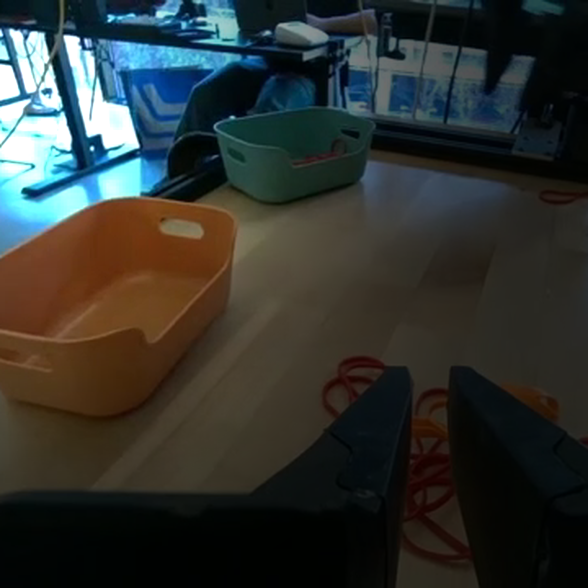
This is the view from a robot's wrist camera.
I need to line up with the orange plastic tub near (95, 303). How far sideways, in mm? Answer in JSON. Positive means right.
{"right_mm": -195}

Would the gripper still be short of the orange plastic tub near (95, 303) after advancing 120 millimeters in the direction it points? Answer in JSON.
{"answer": true}

